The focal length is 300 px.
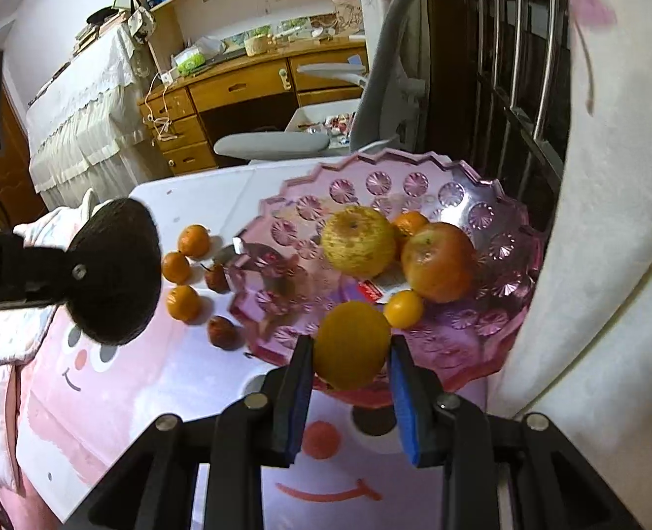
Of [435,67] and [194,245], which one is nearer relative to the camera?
[194,245]

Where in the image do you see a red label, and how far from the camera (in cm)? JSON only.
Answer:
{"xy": [370, 292], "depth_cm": 29.0}

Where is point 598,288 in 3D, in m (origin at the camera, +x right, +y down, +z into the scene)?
(0.085, 0.008, 0.066)

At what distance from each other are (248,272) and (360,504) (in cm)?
21.5

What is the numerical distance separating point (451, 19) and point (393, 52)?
366 mm

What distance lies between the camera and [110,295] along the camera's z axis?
0.100 meters

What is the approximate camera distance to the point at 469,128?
71.2cm

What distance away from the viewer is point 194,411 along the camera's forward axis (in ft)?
0.818

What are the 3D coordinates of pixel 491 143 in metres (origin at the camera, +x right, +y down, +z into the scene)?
(0.351, -0.264, 0.542)

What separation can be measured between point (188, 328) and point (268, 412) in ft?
0.906

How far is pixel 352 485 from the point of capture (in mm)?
187

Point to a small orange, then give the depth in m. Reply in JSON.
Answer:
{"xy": [352, 345], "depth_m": 0.106}

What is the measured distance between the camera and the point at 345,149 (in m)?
0.590

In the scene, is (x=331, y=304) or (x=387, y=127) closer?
(x=331, y=304)

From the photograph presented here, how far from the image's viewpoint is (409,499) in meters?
0.170

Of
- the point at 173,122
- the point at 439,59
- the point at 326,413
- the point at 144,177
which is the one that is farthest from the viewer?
the point at 144,177

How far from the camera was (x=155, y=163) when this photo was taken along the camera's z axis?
1.441 m

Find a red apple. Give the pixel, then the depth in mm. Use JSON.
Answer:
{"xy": [441, 261], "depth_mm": 226}

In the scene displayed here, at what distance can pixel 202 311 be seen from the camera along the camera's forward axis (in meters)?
0.323

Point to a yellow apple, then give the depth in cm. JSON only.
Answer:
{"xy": [358, 240], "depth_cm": 25.8}

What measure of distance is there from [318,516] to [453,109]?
921mm

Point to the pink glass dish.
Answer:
[497, 241]
